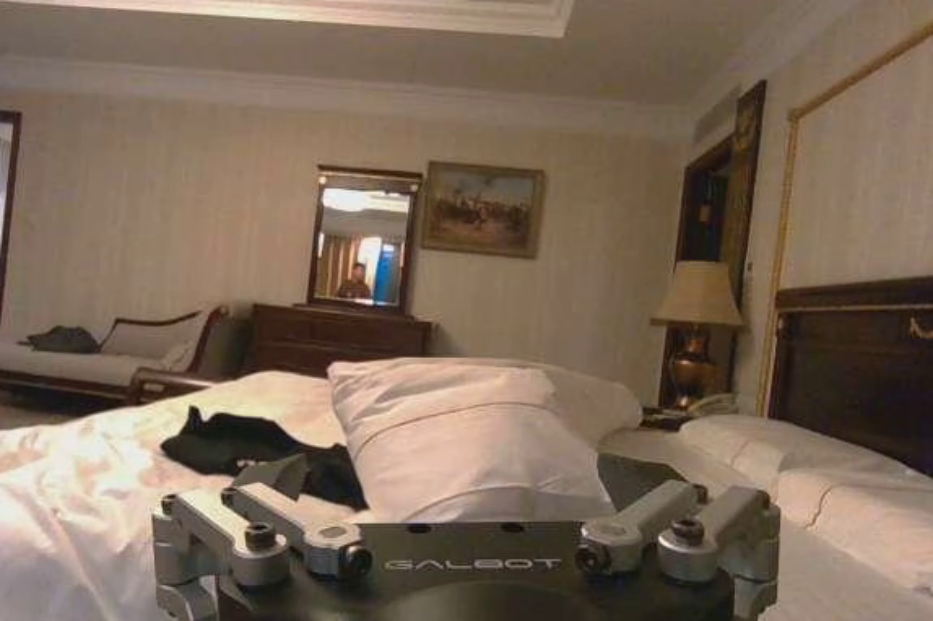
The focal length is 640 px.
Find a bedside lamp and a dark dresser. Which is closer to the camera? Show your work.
Bedside lamp: pixel (699, 299), depth ≈ 287.2 cm
Dark dresser: pixel (303, 340), depth ≈ 396.0 cm
Depths: 287.2 < 396.0
Closer: bedside lamp
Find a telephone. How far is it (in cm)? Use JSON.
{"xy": [720, 402], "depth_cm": 269.8}
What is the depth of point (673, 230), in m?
4.200
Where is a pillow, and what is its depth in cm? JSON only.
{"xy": [454, 441], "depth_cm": 96.7}
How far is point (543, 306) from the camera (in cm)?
428.2
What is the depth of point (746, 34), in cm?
313.4
